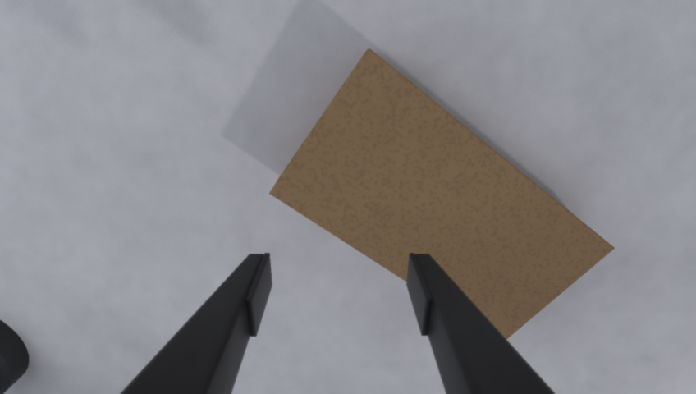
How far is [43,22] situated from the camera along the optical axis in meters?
0.192

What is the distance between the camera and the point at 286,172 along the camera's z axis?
18.9cm

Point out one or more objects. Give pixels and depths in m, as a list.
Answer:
- box [434, 198]: 0.194 m

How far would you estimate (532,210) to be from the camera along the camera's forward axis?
0.197 meters

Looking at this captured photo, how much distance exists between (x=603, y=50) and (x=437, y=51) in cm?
9.8

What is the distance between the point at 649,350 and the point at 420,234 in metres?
0.249

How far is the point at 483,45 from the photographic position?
0.195m

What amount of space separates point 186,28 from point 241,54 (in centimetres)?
3.3

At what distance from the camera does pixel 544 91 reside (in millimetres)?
204

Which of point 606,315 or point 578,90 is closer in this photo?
point 578,90

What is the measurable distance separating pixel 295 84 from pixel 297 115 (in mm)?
19

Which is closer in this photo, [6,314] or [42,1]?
[42,1]

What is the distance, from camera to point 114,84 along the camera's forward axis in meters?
0.204

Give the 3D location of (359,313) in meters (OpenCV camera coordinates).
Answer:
(0.009, 0.095, 0.269)

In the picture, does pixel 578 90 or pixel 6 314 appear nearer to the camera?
pixel 578 90

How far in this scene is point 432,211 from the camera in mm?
197

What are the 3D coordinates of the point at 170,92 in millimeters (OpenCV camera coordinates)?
(-110, -65, 206)

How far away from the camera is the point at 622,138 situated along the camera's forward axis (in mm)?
215
